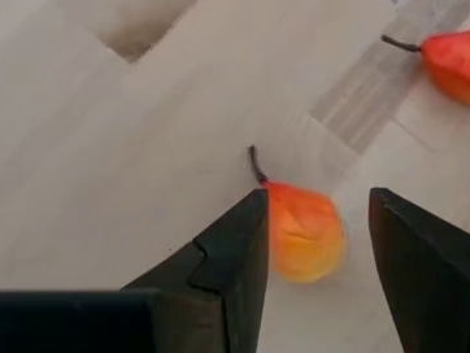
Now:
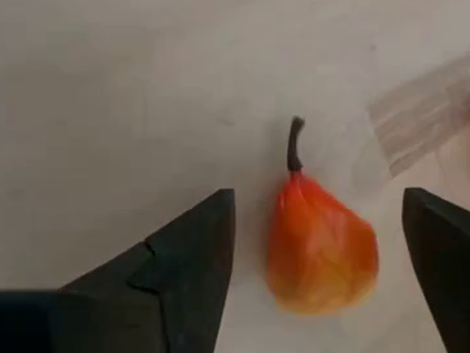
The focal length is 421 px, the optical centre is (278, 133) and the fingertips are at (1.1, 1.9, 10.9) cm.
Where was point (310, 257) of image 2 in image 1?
[287, 238]
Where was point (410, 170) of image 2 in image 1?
[375, 142]
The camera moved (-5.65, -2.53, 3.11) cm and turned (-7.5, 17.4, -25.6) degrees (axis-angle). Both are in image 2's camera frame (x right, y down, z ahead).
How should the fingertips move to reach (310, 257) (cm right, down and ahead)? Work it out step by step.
In image 1: (287, 238)
Lens distortion: small
With the camera's turn undone = (287, 238) rotated by (7.5, -17.4, 25.6) degrees = (125, 151)
Shift in x = 125 − 310 = -185 px
Pixels from centre = 125 − 278 = -153 px
Depth = (focal length × move right − pixels from centre × move ahead) / shift = (421 × (-5.65) − (-153) × 3.11) / (-185) = (-2378.65 − (-475.83)) / (-185) = -1902.82 / (-185) = 10.3 cm
Right of the camera = (x − centre x) × depth / focal length = (310 − 278) × 10.3 / 421 = 0.8 cm
Down from the camera = (y − centre y) × depth / focal length = (257 − 133) × 10.3 / 421 = 3.0 cm
Offset = (right, down, depth) − fingertips = (0.8, 3.0, 10.3) − (1.1, 1.9, 10.9) = (-0.3, 1.1, -0.6) cm
Between the fingers? yes
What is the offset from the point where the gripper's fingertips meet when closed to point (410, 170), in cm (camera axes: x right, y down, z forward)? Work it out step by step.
In image 1: (375, 142)
Lens distortion: small
With the camera's turn undone = (375, 142) rotated by (7.5, -17.4, 25.6) degrees = (248, 101)
Shift in x = 248 − 410 = -162 px
Pixels from centre = 248 − 278 = -30 px
Depth = (focal length × move right − pixels from centre × move ahead) / shift = (421 × (-5.65) − (-30) × 3.11) / (-162) = (-2378.65 − (-93.3)) / (-162) = -2285.35 / (-162) = 14.1 cm
Right of the camera = (x − centre x) × depth / focal length = (410 − 278) × 14.1 / 421 = 4.4 cm
Down from the camera = (y − centre y) × depth / focal length = (170 − 133) × 14.1 / 421 = 1.2 cm
Offset = (right, down, depth) − fingertips = (4.4, 1.2, 14.1) − (1.1, 1.9, 10.9) = (3.3, -0.7, 3.2) cm
Between the fingers? no
